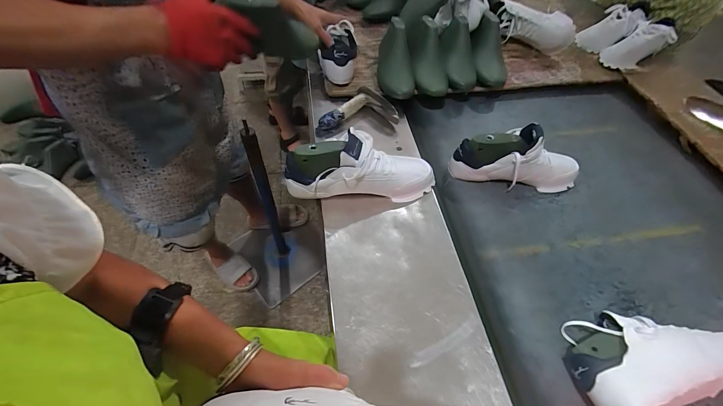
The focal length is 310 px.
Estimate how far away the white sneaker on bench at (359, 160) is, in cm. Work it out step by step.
Edges: (285, 164), (432, 170)
Physical size parallel to the image plane ≈ 29.2 cm
Size in the image = √((432 − 285)² + (170 − 164)²) = 147 px
Distance = focal length × physical size / size in the image = 310 × 29.2 / 147 = 61.6 cm
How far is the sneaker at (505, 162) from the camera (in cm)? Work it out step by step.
Edges: (449, 160), (579, 170)
Physical size parallel to the image plane ≈ 29.2 cm
Size in the image = √((579 − 449)² + (170 − 160)²) = 130 px
Distance = focal length × physical size / size in the image = 310 × 29.2 / 130 = 69.6 cm
